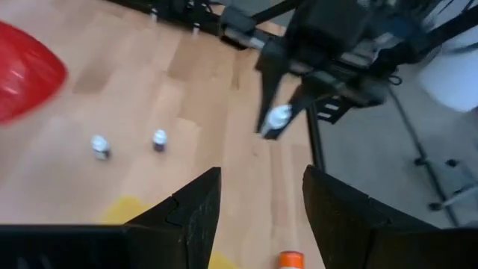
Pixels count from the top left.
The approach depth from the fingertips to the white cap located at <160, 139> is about 10.2 inches.
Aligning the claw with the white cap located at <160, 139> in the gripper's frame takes 5.5 inches left and 3.1 inches down.
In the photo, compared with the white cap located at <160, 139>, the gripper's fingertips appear lower.
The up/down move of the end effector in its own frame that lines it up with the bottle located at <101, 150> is 3.2 inches down.
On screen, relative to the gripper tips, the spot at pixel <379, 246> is lower.
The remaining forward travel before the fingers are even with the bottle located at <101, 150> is 8.8 inches.
